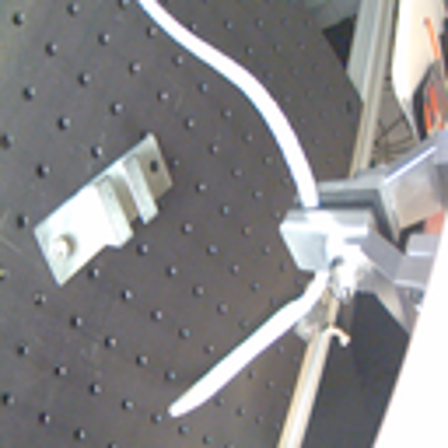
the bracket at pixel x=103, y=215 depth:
199 mm
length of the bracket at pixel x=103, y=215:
88 mm
